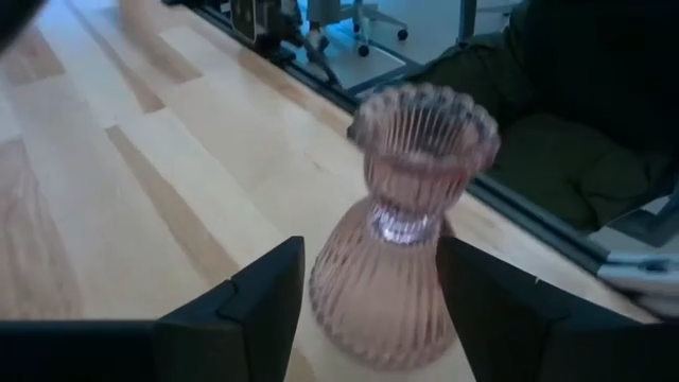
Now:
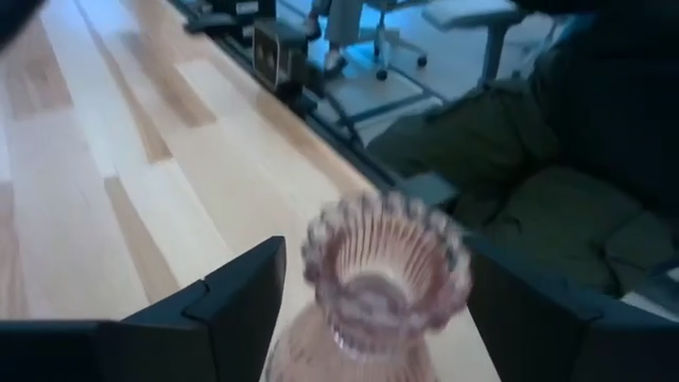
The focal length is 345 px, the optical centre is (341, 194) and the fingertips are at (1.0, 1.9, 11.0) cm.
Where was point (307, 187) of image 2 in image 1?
[295, 124]
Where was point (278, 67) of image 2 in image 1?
[255, 22]
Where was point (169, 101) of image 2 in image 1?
[155, 62]
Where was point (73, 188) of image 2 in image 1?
[78, 138]
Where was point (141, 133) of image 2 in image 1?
[133, 89]
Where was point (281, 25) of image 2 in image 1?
out of view
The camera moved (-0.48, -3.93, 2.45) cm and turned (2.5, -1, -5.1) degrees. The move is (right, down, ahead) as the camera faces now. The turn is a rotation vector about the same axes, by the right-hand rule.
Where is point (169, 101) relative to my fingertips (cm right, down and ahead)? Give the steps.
Same point in image 1: (155, 62)
Lens distortion: small
Corrected for the turn = (155, 62) rotated by (-2.5, 1, 5.1) degrees = (177, 65)
Parallax in y = 65 - 101 = -36 px
Pixels from centre = 65 - 194 = -129 px
Depth = (focal length * move down - pixels from centre * move ahead) / parallax = (345 * (-3.93) - (-129) * 2.45) / (-36) = (-1355.85 - (-316.05)) / (-36) = -1039.8 / (-36) = 28.9 cm
Right of the camera ≈ -14.6 cm
Down from the camera ≈ -7.9 cm
From the fingertips = (right, down, depth) - fingertips = (-14.6, -7.9, 28.9) - (1.0, 1.9, 11.0) = (-15.6, -9.8, 17.9) cm
Between the fingers? no
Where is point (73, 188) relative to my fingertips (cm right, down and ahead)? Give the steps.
Same point in image 1: (78, 138)
Lens distortion: small
Corrected for the turn = (78, 138) rotated by (-2.5, 1, 5.1) degrees = (94, 132)
Parallax in y = 132 - 188 = -56 px
Pixels from centre = 132 - 194 = -62 px
Depth = (focal length * move down - pixels from centre * move ahead) / parallax = (345 * (-3.93) - (-62) * 2.45) / (-56) = (-1355.85 - (-151.9)) / (-56) = -1203.95 / (-56) = 21.5 cm
Right of the camera ≈ -16.9 cm
Down from the camera ≈ -0.4 cm
From the fingertips = (right, down, depth) - fingertips = (-16.9, -0.4, 21.5) - (1.0, 1.9, 11.0) = (-17.9, -2.3, 10.5) cm
Between the fingers? no
